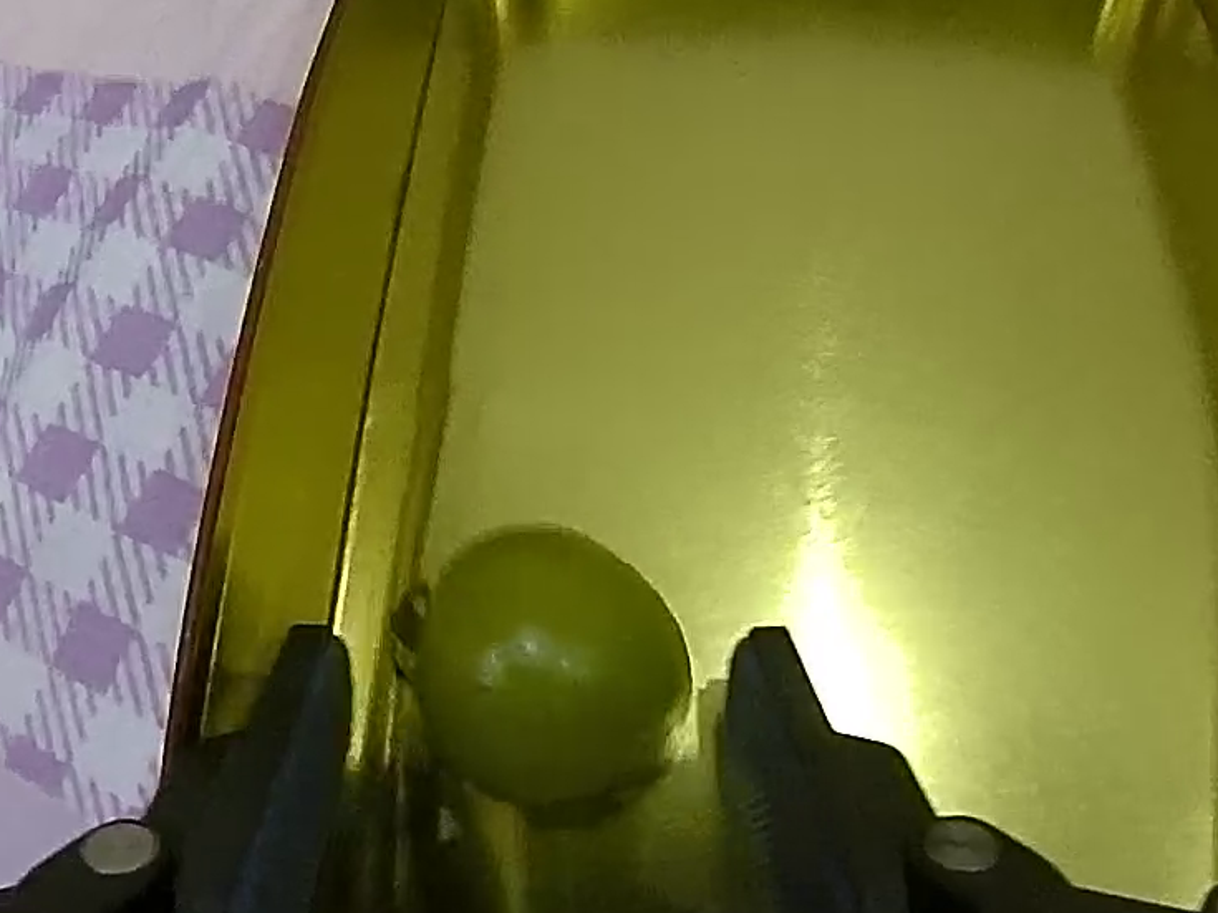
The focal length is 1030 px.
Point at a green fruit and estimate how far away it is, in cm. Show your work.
Location: (549, 658)
Opposite edges: (423, 620), (676, 720)
Apparent size = √((676 - 423)² + (720 - 620)²) = 272 px
Actual size ≈ 3.4 cm
Distance from the camera = focal length × actual size / apparent size = 1030 × 3.4 / 272 = 12.9 cm
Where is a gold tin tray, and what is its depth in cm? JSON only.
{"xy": [880, 179], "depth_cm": 17.5}
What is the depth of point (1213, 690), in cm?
12.9
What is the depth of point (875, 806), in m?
0.083
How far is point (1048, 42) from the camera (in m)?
0.186
